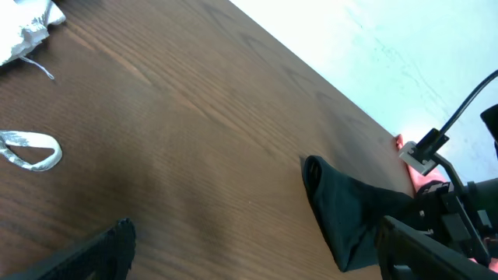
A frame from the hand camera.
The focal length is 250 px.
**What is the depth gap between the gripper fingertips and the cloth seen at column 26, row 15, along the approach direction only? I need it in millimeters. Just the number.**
135

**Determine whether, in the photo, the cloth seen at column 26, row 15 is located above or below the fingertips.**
above

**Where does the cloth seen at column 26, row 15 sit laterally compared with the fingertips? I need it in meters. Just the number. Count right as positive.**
-0.165

